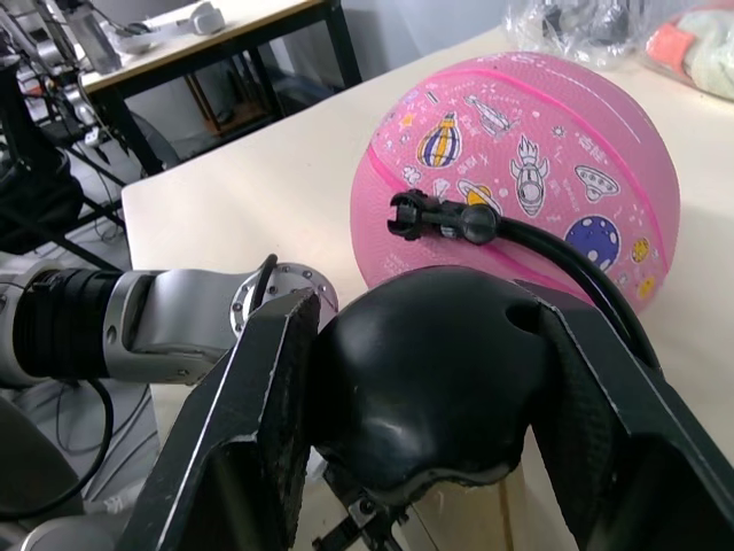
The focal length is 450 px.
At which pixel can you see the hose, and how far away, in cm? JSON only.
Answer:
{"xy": [549, 254], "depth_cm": 15.5}

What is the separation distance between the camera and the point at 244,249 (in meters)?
0.476

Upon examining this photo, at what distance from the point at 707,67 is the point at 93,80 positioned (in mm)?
1404

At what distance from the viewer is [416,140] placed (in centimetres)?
20.8

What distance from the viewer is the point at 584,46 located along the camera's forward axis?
23.41 inches

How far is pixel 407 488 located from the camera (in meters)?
0.065

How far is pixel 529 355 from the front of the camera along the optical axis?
0.070 meters

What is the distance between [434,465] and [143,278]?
22.3cm

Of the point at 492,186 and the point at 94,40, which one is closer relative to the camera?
the point at 492,186

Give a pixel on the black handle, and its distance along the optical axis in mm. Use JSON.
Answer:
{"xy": [426, 366], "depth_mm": 69}

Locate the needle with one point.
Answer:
(415, 214)

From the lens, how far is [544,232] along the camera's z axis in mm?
157

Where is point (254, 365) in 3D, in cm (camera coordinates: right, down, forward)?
(-1.7, 1.4, 6.6)

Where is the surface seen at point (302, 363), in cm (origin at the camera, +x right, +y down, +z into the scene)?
(-1.1, 1.6, 7.8)

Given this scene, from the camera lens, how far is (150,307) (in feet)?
0.788

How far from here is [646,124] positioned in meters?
0.207

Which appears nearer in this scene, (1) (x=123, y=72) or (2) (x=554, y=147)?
(2) (x=554, y=147)

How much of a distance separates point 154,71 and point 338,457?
1.483 meters

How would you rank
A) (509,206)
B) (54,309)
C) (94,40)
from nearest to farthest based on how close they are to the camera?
(509,206) < (54,309) < (94,40)

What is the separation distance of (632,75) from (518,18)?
0.217 meters
